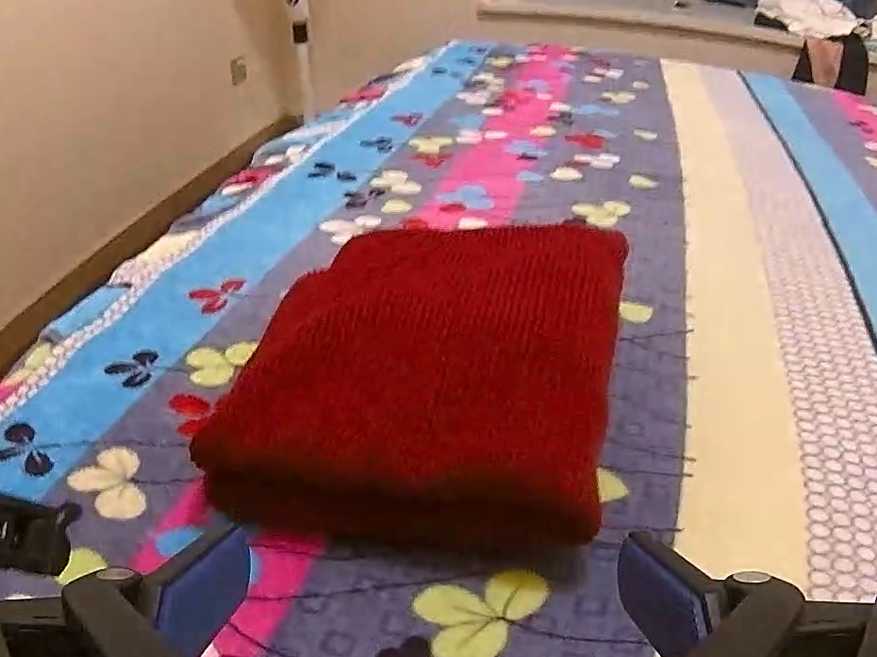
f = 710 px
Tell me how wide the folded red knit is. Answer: 241 mm
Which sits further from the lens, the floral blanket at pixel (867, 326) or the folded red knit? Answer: the floral blanket
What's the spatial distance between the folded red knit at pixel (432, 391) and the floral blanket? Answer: 501 mm
